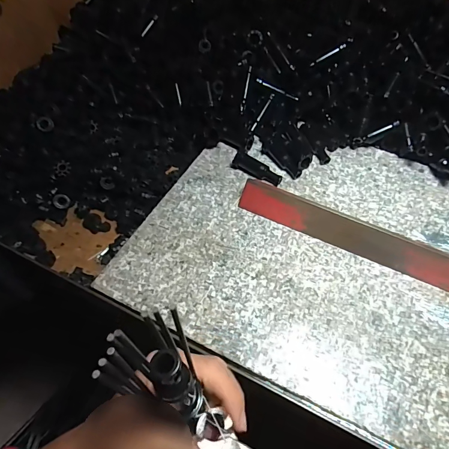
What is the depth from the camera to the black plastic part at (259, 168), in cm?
45.6
